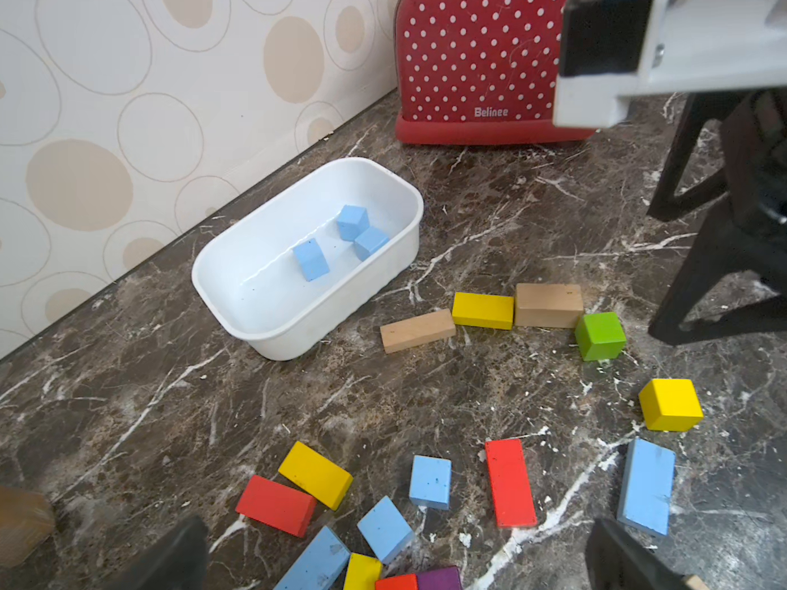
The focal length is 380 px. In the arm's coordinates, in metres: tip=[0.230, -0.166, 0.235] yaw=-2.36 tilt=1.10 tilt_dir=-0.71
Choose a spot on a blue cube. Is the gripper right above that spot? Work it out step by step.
Blue cube: pixel (384, 529)
Spot straight below the gripper: (444, 584)
Offset right in the image ≈ -0.042 m
Offset up in the image ≈ 0.032 m
Image right, in the arm's axes = (cos(yaw), sin(yaw)) = (cos(-2.36), sin(-2.36)) = (-0.710, -0.704)
Image up, in the arm's axes = (-sin(yaw), cos(yaw)) = (0.704, -0.710)
Move = offset right × image right + offset up × image up = -0.042 × (-0.710, -0.704) + 0.032 × (0.704, -0.710) = (0.052, 0.007) m
Goal = tip + move = (0.230, -0.166) + (0.052, 0.007) = (0.282, -0.159) m
Distance to move = √(0.052² + 0.007²) = 0.052 m
Lined up (within 0.02 m)? 0.052 ≥ 0.02, so no
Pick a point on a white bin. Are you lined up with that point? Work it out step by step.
White bin: pixel (269, 342)
Spot straight below the gripper: (444, 584)
Offset right in the image ≈ -0.148 m
Offset up in the image ≈ 0.178 m
Image right, in the arm's axes = (cos(yaw), sin(yaw)) = (cos(-2.36), sin(-2.36)) = (-0.710, -0.704)
Image up, in the arm's axes = (-sin(yaw), cos(yaw)) = (0.704, -0.710)
Move = offset right × image right + offset up × image up = -0.148 × (-0.710, -0.704) + 0.178 × (0.704, -0.710) = (0.230, -0.022) m
Goal = tip + move = (0.230, -0.166) + (0.230, -0.022) = (0.460, -0.188) m
Distance to move = √(0.230² + (-0.022)²) = 0.231 m
Lined up (within 0.02 m)? 0.231 ≥ 0.02, so no
